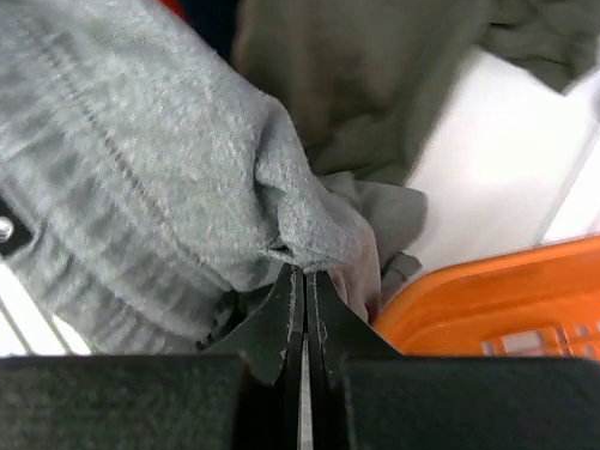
> Along the viewing direction, how far away is the point at (x=394, y=259) in m?
0.401 metres
> Along the viewing direction, how far away is the point at (x=295, y=211) in m?
0.139 metres
> Identify whichever of the point at (x=296, y=356) and the point at (x=373, y=86) lies farther from the camera.
the point at (x=373, y=86)
> Please tell me the depth of the point at (x=241, y=180) as seen from the camera. (in m)
0.145 metres
